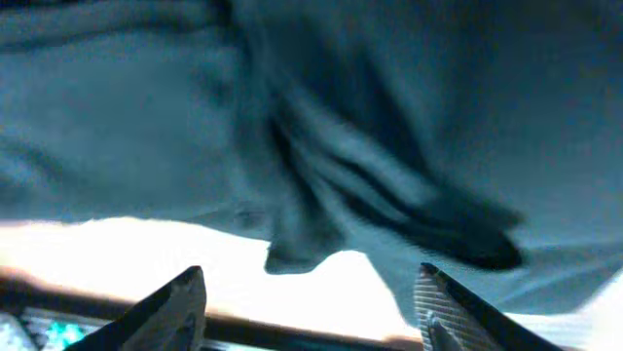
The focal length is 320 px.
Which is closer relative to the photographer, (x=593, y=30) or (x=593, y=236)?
(x=593, y=30)

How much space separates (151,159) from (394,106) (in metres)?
0.137

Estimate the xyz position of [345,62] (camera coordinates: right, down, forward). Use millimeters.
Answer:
(16, -50, 141)

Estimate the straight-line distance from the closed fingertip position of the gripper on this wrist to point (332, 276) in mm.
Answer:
137

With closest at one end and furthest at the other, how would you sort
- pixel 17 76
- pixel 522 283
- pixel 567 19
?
pixel 567 19, pixel 17 76, pixel 522 283

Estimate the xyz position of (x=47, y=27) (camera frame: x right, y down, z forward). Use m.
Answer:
(-0.122, -0.068, 0.146)

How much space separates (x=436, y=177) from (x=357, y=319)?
5.72 inches

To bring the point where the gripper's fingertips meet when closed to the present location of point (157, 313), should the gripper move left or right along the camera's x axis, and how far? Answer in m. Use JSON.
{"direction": "left", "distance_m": 0.031}

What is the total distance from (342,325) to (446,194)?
0.150 meters

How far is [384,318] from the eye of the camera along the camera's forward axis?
24.6 centimetres

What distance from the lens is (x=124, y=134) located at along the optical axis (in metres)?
0.174

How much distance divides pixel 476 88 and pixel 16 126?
0.242 metres

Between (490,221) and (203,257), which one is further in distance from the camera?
(203,257)

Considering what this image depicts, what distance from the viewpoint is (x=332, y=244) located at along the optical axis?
0.651ft

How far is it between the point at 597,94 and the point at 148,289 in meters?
0.311

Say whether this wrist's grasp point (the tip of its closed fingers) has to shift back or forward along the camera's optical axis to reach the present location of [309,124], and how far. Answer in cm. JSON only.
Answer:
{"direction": "forward", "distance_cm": 6.1}

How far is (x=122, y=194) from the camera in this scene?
198mm

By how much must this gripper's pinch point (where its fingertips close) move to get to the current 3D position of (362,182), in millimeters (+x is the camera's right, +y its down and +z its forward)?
(29, -30, 75)

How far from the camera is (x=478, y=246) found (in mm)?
183

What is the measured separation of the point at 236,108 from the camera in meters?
0.159

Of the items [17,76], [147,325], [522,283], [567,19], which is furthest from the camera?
[522,283]

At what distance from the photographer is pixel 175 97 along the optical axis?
159 mm

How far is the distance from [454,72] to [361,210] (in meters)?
0.082

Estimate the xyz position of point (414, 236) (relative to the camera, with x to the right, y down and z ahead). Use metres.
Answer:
(0.060, 0.035, 0.179)

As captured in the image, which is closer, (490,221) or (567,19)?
(567,19)

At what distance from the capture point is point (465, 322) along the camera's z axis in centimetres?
6.6

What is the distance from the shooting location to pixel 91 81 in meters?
0.158
